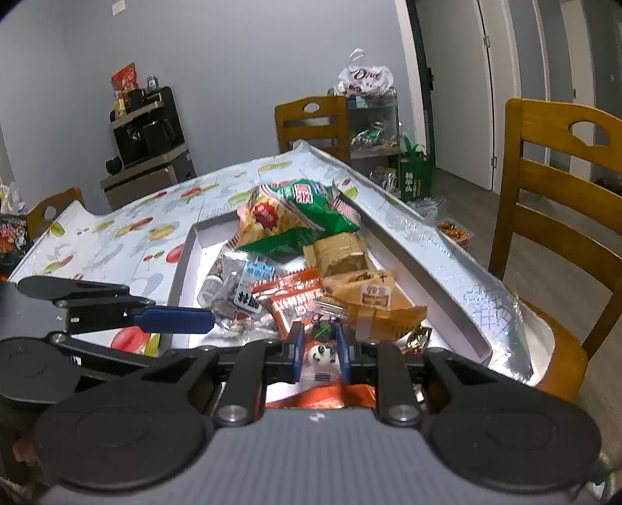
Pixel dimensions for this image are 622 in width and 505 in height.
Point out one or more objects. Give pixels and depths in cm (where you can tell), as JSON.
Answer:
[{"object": "box", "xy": [183, 268], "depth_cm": 27.5}, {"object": "dark appliance cart", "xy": [148, 132], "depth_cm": 118.9}, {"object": "foil sheet", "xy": [447, 264], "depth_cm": 22.7}, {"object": "small clear panda-print candy packet", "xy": [322, 356]}]

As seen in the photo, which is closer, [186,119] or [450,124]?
[186,119]

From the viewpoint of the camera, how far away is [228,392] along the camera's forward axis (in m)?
0.06

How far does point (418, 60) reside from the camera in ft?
7.19

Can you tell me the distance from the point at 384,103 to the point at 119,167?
1.41 metres

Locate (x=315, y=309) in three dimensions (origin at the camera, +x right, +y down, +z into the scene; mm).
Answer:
(-1, 32, 183)

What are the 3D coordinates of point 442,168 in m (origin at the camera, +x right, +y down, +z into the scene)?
(1.347, -0.974, 2.776)

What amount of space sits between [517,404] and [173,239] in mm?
482

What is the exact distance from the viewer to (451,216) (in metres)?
1.93

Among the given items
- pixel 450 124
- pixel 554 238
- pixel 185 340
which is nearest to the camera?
pixel 185 340

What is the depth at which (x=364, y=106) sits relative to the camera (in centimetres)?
127.4

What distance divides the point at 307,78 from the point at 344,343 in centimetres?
160.6

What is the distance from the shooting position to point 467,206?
2.01m

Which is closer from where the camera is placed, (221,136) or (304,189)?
(304,189)

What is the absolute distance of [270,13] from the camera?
1.12 m

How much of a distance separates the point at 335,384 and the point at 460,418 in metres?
0.12

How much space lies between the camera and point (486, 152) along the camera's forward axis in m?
2.09

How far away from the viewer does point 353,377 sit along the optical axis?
92 millimetres
